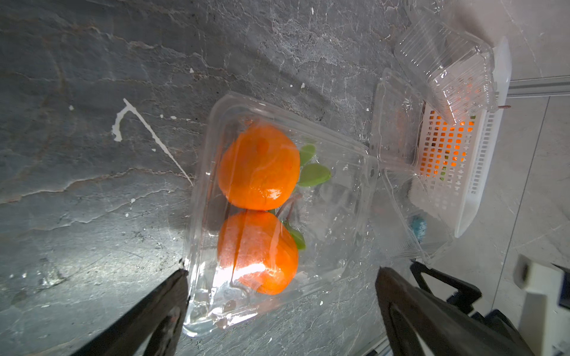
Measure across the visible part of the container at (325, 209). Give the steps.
Actual size ≈ 21.6 cm
Opposite edges: (257, 314), (299, 117)
Size in the image = sqrt((299 - 257)^2 + (314 - 117)^2) = 201 px
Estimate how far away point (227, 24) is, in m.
0.155
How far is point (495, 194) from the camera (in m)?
0.567
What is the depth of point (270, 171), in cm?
13.5
